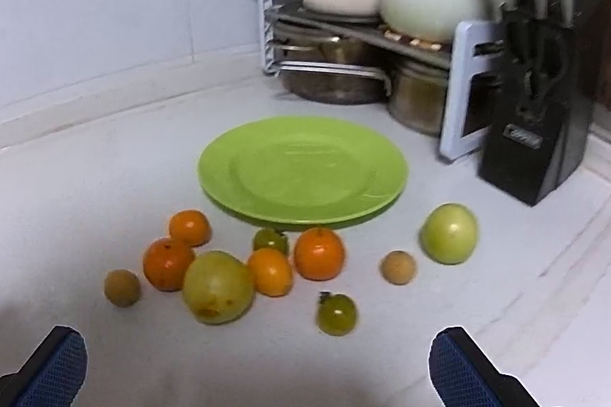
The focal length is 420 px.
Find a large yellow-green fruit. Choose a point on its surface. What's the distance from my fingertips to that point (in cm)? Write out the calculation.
Where the fingertips would meet: at (262, 319), depth ~ 12.9 cm
Large yellow-green fruit: at (219, 290), depth ~ 26.9 cm
Ahead = object depth - fingertip depth = 26.9 - 12.9 = 14.0 cm
Right of the fingertips ~ -2.7 cm
Down from the fingertips ~ 2.0 cm
Distance = sqrt(ahead**2 + right**2 + down**2) = sqrt(14.0**2 + (-2.7)**2 + 2.0**2) = 14.4 cm
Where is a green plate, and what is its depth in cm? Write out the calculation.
Location: (276, 170)
Edges: (198, 171), (407, 171)
Size in the image = 407 - 198 = 209 px
True size ~ 21.5 cm
Distance from the camera = focal length * true size / size in the image = 420 * 21.5 / 209 = 43.2 cm
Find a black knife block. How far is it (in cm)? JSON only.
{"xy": [533, 145], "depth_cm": 35.9}
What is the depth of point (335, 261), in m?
0.305
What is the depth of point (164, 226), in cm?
38.6
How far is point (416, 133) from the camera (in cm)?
52.5
